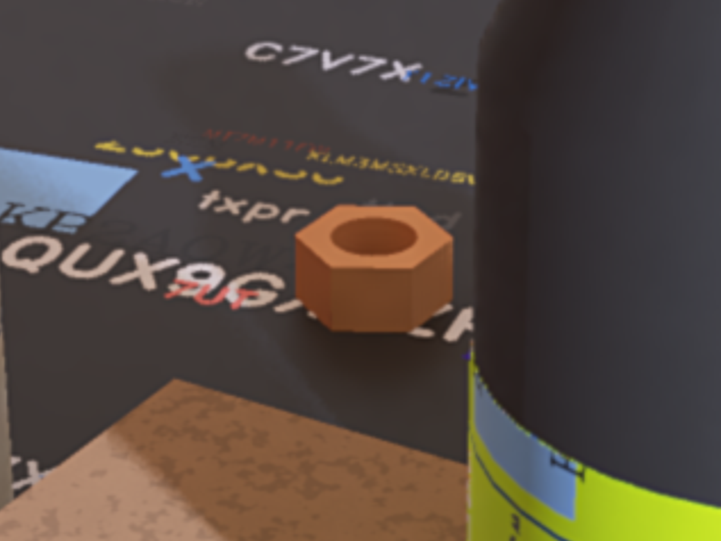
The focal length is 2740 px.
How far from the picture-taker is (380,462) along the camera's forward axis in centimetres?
40.0

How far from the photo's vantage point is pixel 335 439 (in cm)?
40.6

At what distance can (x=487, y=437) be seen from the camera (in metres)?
0.314

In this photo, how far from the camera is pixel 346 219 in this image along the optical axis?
653 mm

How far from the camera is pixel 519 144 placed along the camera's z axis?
0.291m

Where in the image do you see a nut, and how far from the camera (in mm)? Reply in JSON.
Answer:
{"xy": [374, 269], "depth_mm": 631}
